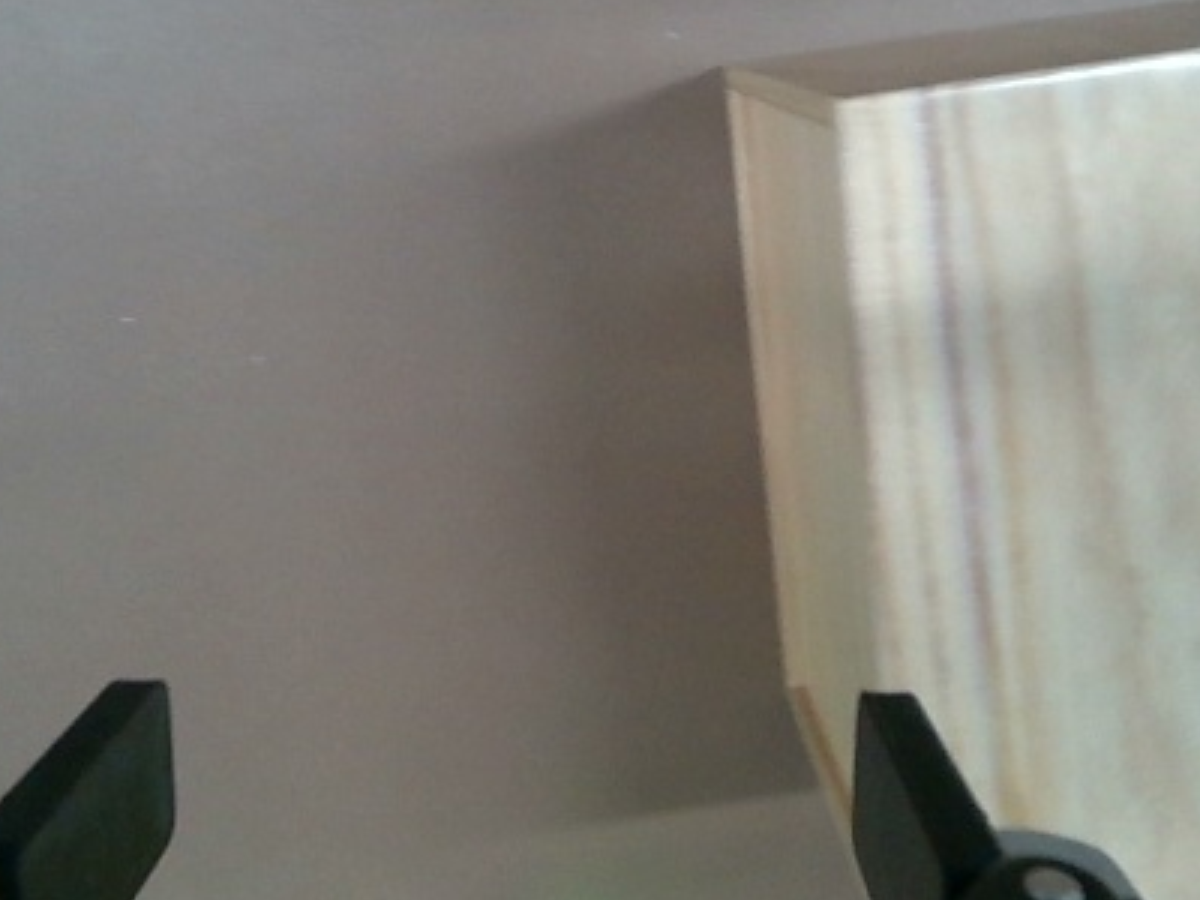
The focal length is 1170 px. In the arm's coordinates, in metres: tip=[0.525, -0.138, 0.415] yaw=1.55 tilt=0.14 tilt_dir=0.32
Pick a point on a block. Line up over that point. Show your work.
Block: at (1141, 307)
Going straight down, the gripper lands at: (526, 256)
Error right in the image: about 0.202 m
Error up in the image: about 0.014 m, after correcting for the viewing angle (in raw pixels, the point is below the landing spot)
Image right, in the arm's axes = (cos(yaw), sin(yaw)) = (cos(1.55), sin(1.55)) = (0.021, 1.000)
Image up, in the arm's axes = (-sin(yaw), cos(yaw)) = (-1.000, 0.021)
Move = error right * image right + error up * image up = 0.202 * (0.021, 1.000) + 0.014 * (-1.000, 0.021) = (-0.010, 0.202) m
Target = tip + move = (0.525, -0.138) + (-0.010, 0.202) = (0.515, 0.064) m
Distance to move = sqrt((-0.010)^2 + 0.202^2) = 0.202 m
Already lined up (within 0.02 m)? 0.202 >= 0.02, so no
